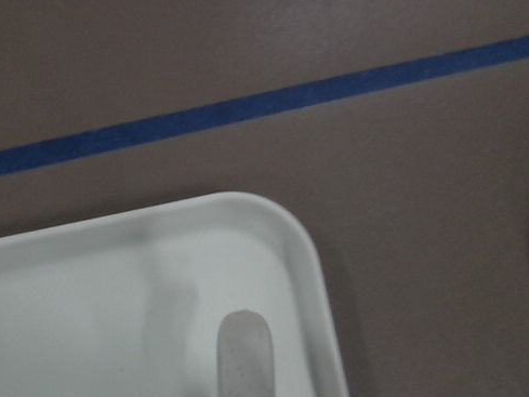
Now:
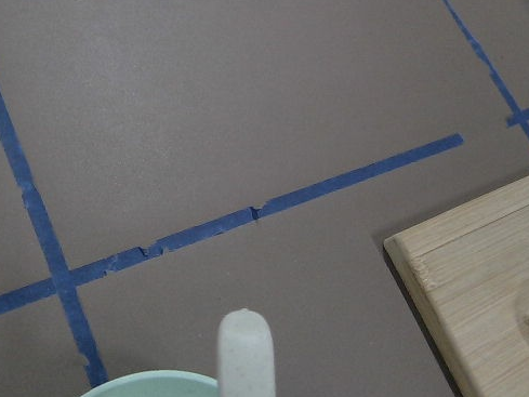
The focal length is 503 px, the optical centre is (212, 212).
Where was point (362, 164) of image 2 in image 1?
out of view
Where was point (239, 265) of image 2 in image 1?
out of view
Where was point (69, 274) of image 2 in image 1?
out of view
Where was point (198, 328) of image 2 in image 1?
out of view
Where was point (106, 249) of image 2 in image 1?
out of view
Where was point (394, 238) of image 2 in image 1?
out of view
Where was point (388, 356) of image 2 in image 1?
out of view
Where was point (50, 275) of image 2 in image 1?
out of view
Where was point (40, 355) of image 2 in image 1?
out of view
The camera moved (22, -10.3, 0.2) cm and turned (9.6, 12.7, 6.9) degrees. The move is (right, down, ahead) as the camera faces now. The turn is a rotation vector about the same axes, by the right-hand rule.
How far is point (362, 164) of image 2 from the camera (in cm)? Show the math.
Match in image 1: out of view, so can't triangulate
Depth ≈ 36.6 cm
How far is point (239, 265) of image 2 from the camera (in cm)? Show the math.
Match in image 1: out of view, so can't triangulate
Depth ≈ 31.4 cm
